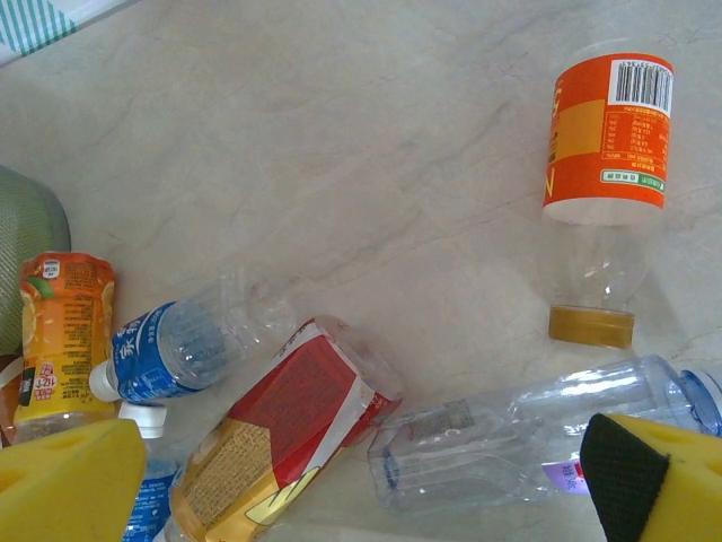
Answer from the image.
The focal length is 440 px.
Question: What is the maximum extent of the barcode at pixel x=640, y=81? In mm, please.
Answer: 33 mm

Question: Determine whether the orange juice bottle at pixel x=65, y=287 or the barcode at pixel x=640, y=81 is closer to the camera.
Answer: the barcode

